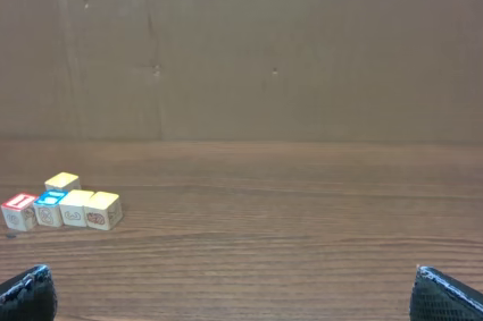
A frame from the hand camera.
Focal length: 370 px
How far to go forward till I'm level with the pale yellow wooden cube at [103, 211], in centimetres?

27 cm

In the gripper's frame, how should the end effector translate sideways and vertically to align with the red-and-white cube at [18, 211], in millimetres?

240 mm to the left, 161 mm down

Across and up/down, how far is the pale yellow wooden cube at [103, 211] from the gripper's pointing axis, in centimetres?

14 cm to the left, 16 cm down

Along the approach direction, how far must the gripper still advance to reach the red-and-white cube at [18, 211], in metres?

0.27 m

